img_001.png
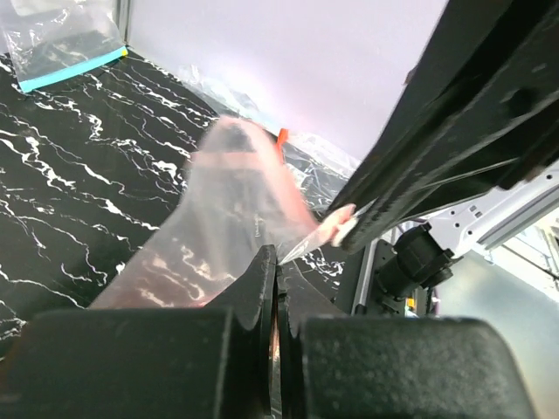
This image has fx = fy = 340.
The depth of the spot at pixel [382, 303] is 22.1 inches.
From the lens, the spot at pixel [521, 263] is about 33.9 inches away.
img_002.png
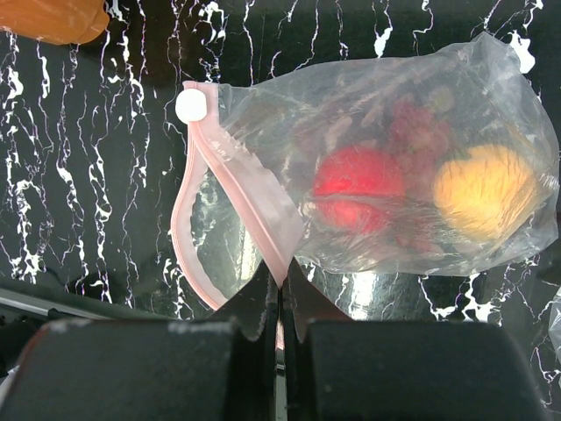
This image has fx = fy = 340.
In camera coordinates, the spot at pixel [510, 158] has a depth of 12.8 inches.
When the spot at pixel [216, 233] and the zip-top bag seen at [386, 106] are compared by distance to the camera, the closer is the zip-top bag seen at [386, 106].
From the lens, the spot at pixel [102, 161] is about 17.8 inches away.
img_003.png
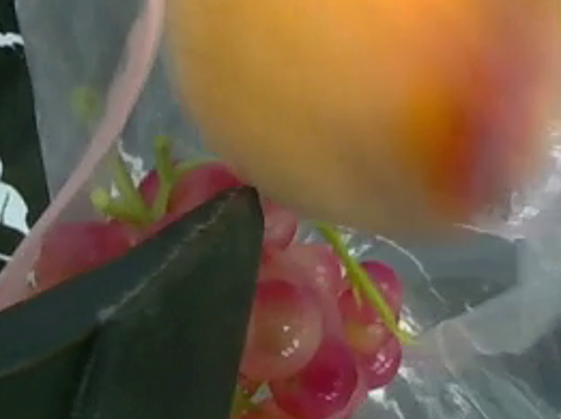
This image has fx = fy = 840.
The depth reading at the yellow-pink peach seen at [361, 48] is 5.0 inches.
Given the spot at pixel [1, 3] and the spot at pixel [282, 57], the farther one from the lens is the spot at pixel [1, 3].
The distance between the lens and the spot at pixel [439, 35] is 5.0 inches.
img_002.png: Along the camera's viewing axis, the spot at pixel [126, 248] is 18.3 inches out.
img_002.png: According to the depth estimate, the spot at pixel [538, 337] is 13.9 inches from the camera.
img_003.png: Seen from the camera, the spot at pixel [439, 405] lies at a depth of 13.8 inches.
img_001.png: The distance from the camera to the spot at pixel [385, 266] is 23.0 inches.
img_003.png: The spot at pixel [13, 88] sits 12.2 inches from the camera.
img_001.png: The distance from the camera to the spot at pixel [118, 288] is 16.4 inches.
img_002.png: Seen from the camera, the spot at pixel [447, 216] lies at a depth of 13.5 inches.
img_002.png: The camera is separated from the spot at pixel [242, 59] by 15.0 inches.
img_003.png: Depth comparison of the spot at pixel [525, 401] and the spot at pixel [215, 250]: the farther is the spot at pixel [525, 401].
